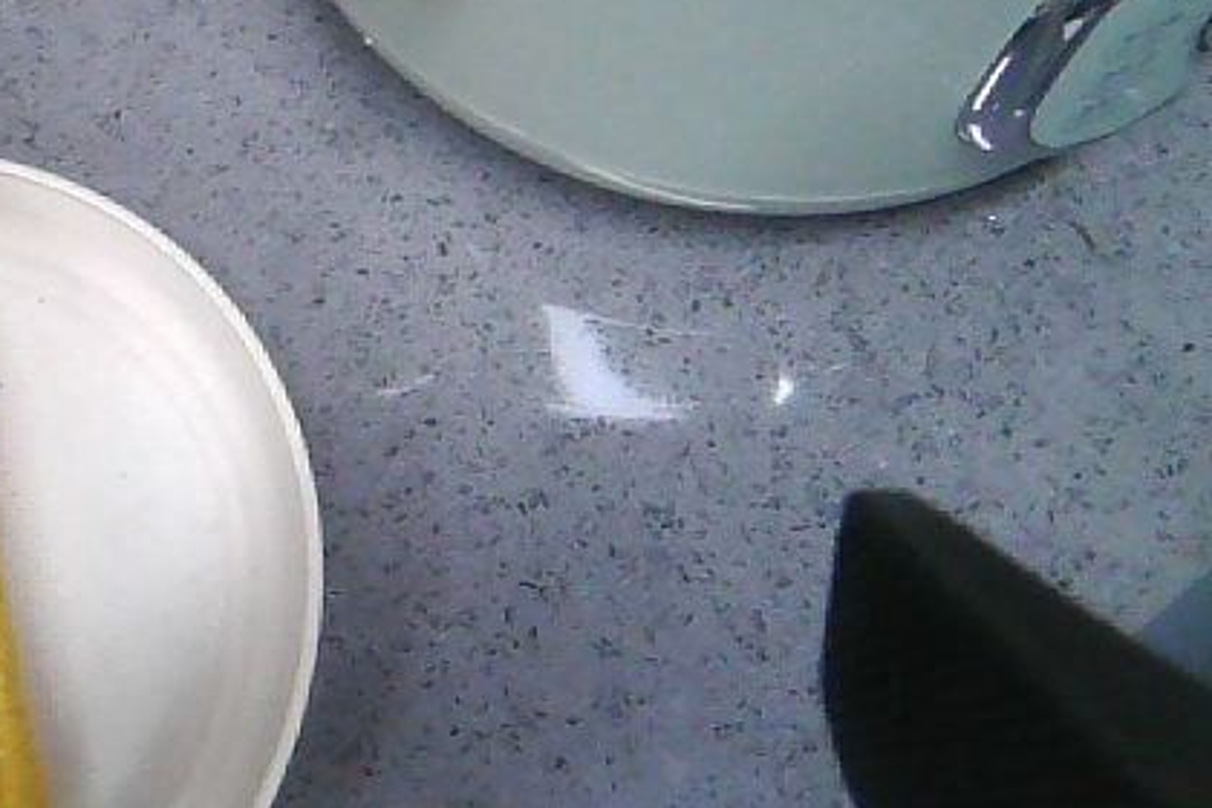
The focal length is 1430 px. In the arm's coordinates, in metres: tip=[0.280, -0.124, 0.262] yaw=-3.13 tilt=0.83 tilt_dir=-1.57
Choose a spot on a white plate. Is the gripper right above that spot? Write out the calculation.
White plate: at (142, 448)
Spot straight below the gripper: (358, 791)
Error right in the image ≈ -0.049 m
Error up in the image ≈ 0.071 m
Image right, in the arm's axes = (cos(yaw), sin(yaw)) = (cos(-3.13), sin(-3.13)) = (-1.000, -0.012)
Image up, in the arm's axes = (-sin(yaw), cos(yaw)) = (0.012, -1.000)
Move = error right · image right + error up · image up = -0.049 · (-1.000, -0.012) + 0.071 · (0.012, -1.000) = (0.050, -0.070) m
Target = tip + move = (0.280, -0.124) + (0.050, -0.070) = (0.330, -0.194) m
Length of the move = √(0.050² + (-0.070)²) = 0.086 m
Lined up (within 0.02 m)? 0.086 ≥ 0.02, so no
